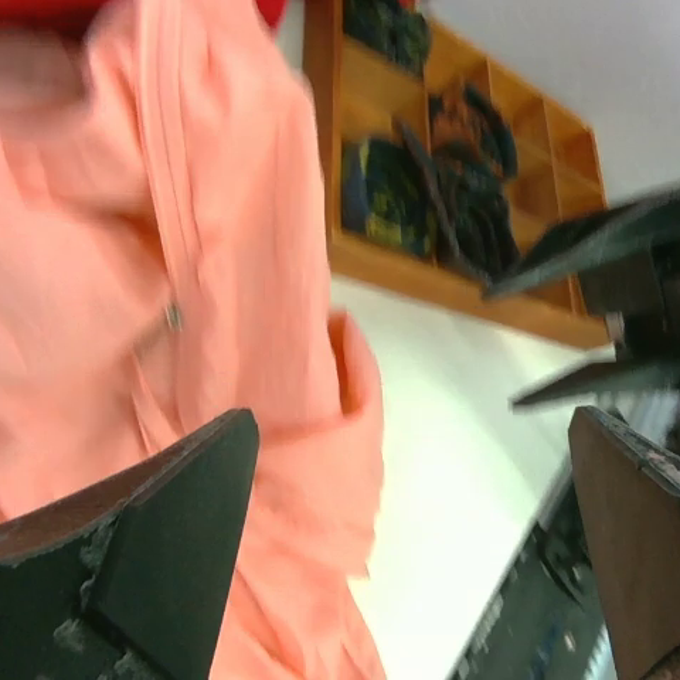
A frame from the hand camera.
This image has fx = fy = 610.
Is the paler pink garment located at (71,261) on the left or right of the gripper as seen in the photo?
Left.
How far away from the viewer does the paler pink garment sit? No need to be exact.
About 24cm.
